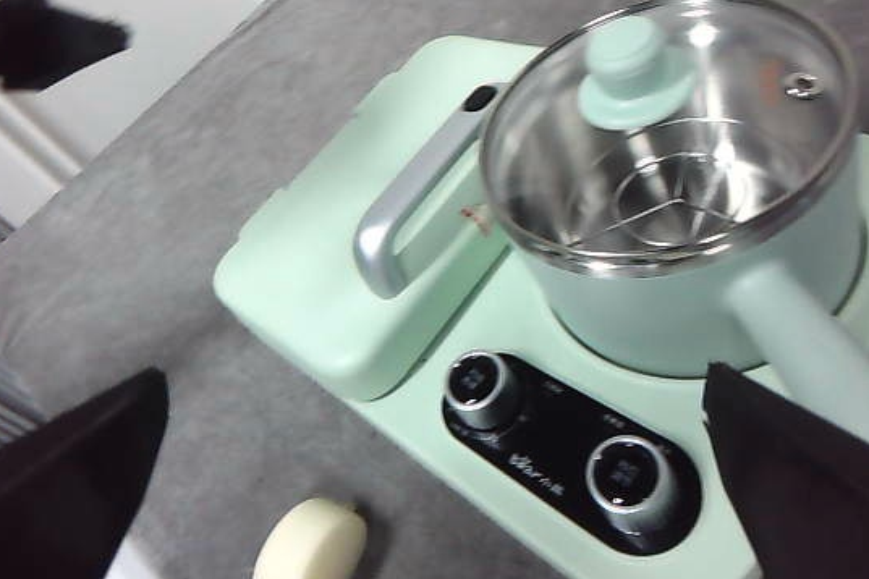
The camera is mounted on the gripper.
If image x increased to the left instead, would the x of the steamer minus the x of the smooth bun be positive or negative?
negative
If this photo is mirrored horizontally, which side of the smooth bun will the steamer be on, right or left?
left
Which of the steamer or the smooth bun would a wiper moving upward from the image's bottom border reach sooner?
the smooth bun
